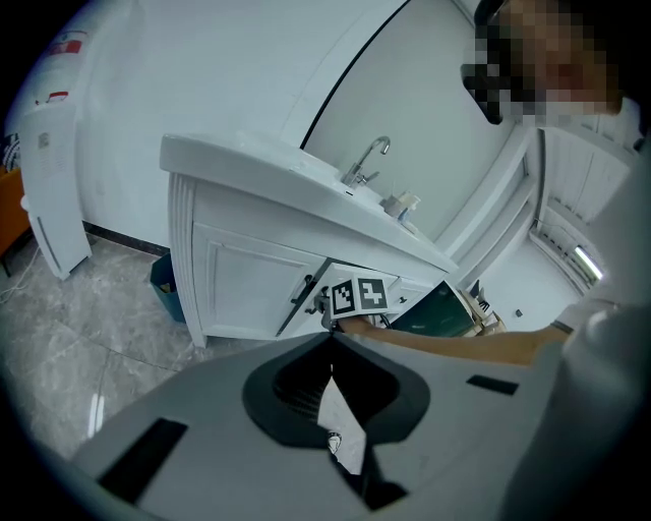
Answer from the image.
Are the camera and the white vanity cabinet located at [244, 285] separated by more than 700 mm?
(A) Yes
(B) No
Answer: B
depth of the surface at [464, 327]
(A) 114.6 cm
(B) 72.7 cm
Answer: B
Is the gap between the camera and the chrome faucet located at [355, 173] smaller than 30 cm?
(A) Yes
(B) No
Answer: B
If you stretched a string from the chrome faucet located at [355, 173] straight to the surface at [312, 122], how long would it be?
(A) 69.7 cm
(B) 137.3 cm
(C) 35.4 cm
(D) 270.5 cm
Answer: C
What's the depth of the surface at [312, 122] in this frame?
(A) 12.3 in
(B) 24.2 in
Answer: B
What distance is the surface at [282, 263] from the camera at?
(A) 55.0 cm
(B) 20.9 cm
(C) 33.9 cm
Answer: C
